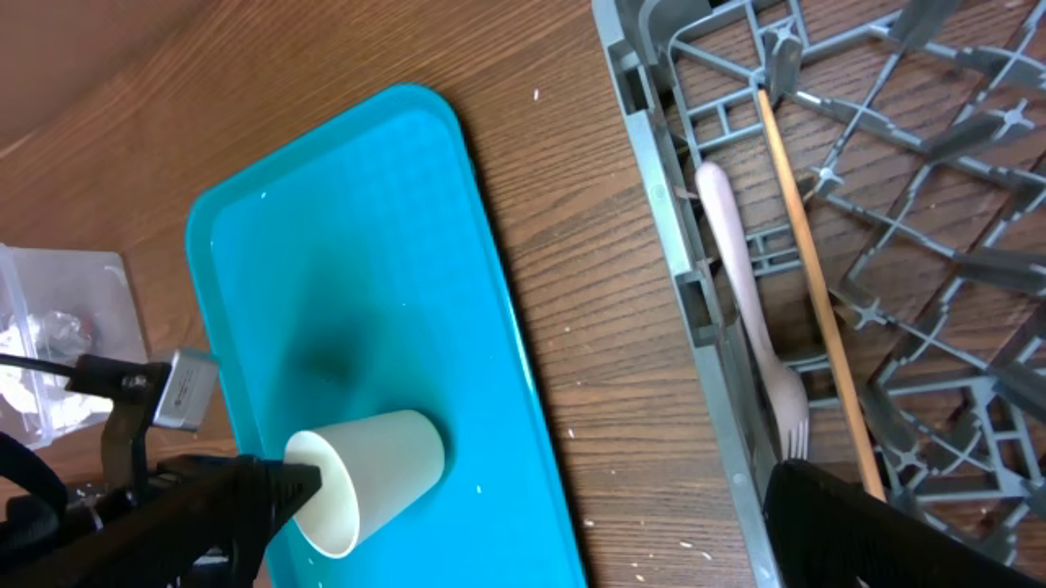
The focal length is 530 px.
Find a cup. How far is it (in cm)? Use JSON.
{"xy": [376, 454], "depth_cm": 32.3}
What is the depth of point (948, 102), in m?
0.239
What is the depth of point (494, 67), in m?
0.340
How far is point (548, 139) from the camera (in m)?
0.330
